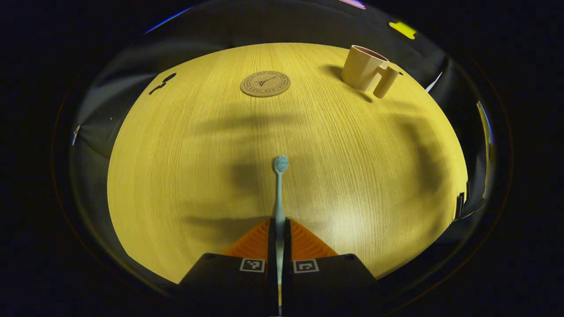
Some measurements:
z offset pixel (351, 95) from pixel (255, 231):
10.8 cm.
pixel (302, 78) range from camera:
23.4 cm.
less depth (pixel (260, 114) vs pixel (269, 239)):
Pixel (269, 239).
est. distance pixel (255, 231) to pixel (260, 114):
17.8 cm.
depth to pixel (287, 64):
25.4 cm.
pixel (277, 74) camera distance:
23.7 cm.
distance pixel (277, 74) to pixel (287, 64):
6.1 cm.
